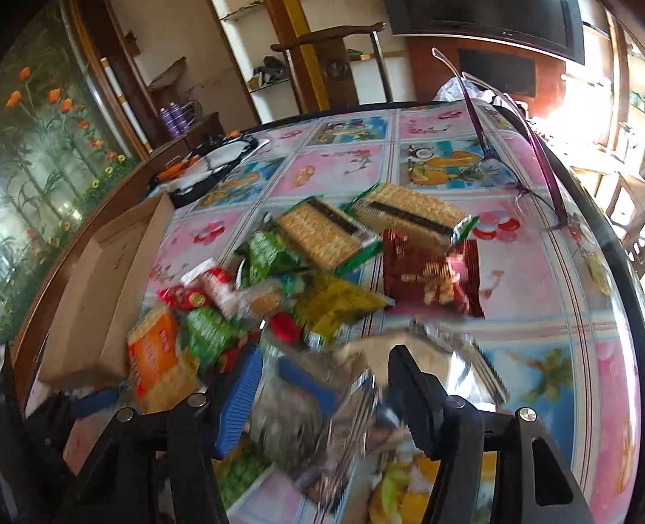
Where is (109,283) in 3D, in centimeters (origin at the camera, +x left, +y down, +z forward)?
(31.7, 2.4, 29.2)

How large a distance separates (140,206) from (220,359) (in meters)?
0.360

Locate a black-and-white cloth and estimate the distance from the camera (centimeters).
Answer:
(213, 166), 40.3 centimeters

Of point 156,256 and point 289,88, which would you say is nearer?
point 156,256

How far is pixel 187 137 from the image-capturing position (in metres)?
1.275

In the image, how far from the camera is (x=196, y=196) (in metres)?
0.384

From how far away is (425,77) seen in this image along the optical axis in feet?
3.600

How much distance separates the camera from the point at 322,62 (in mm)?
841

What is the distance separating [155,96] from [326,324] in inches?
70.23

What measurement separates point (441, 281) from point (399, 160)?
21.0 centimetres

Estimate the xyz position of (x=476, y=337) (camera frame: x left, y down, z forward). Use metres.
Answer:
(-0.095, 0.045, 0.135)

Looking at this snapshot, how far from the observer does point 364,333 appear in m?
0.160

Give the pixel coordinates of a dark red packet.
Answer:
[430, 277]

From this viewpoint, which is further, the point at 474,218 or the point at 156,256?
the point at 156,256

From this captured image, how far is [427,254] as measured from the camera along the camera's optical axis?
5.83 inches

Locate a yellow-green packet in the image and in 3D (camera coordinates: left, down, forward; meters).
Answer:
(337, 302), at (-0.009, 0.023, 0.151)

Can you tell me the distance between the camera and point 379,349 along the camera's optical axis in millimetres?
127

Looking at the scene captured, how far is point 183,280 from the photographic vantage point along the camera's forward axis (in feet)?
0.691

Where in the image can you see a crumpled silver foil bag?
[302, 430]

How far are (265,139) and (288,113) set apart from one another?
1132mm

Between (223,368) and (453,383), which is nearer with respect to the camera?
(453,383)
